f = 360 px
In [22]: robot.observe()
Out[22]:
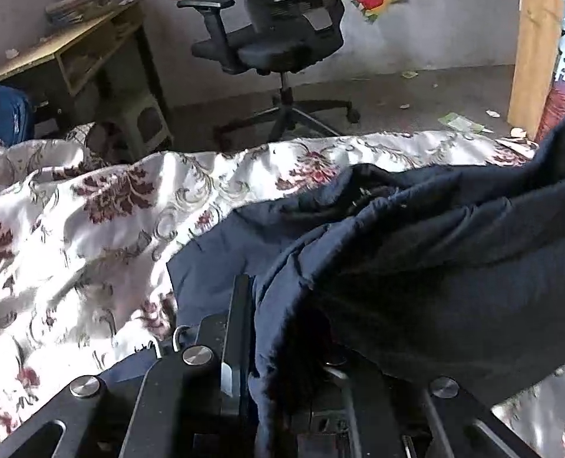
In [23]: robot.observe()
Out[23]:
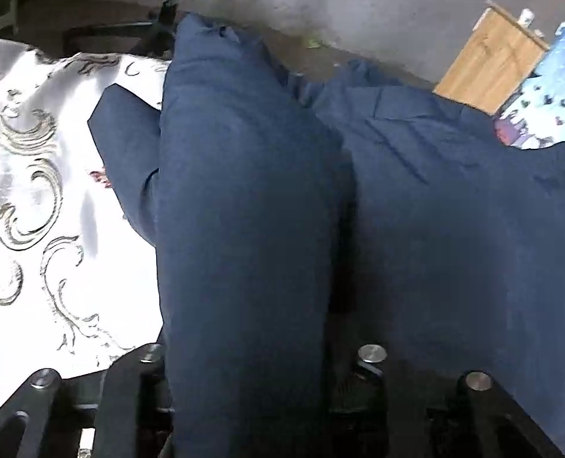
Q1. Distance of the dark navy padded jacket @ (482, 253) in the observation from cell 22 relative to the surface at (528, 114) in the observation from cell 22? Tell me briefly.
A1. Best guess: 165.7 centimeters.

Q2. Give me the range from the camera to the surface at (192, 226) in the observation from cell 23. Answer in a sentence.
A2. I'd say 10.0 centimeters.

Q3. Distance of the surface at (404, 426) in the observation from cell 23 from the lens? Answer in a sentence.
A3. It's roughly 5.8 centimeters from the lens.

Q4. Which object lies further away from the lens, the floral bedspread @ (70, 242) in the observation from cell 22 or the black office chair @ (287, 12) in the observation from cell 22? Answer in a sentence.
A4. The black office chair is further away.

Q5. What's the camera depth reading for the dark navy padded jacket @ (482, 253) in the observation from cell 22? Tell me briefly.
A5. Depth: 14.9 centimeters.

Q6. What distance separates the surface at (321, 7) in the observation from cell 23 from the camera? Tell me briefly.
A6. Maybe 165.0 centimeters.

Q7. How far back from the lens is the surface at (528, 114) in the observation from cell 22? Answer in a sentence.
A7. That's 132.1 centimeters.

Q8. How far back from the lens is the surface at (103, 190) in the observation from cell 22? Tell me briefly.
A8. Somewhere near 53.7 centimeters.

